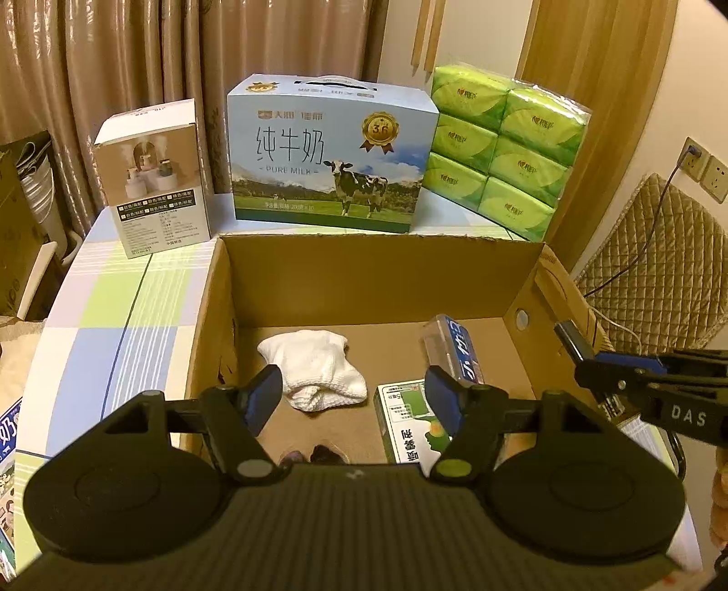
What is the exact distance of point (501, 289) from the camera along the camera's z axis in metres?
0.378

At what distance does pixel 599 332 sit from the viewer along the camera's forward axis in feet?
0.827

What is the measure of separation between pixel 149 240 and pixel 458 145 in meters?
0.522

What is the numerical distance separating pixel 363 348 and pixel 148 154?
0.347 metres

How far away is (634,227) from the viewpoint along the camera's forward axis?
658mm

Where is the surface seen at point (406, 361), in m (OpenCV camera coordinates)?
(0.056, 0.080, 0.364)

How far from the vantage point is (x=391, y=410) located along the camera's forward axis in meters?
0.291

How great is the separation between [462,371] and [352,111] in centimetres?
33.0

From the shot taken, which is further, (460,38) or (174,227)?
(460,38)

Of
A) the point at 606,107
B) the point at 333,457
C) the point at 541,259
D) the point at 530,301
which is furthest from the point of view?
the point at 606,107

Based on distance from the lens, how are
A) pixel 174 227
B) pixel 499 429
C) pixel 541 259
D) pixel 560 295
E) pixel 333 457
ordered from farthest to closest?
pixel 174 227 → pixel 541 259 → pixel 560 295 → pixel 333 457 → pixel 499 429

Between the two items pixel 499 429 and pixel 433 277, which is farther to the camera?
pixel 433 277

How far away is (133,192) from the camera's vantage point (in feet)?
1.164

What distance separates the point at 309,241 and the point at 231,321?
0.357ft

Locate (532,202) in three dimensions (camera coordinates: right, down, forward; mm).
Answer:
(303, -149, 512)

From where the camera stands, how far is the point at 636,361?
0.147 m

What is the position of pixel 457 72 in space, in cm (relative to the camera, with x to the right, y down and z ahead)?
(16.8, -35.7, 46.0)

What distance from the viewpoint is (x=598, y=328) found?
0.838 feet

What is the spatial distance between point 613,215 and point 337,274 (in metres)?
0.917

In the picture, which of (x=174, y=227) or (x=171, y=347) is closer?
(x=171, y=347)

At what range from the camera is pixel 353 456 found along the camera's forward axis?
0.941ft

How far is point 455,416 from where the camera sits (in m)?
0.102

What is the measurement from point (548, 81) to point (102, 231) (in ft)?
2.805
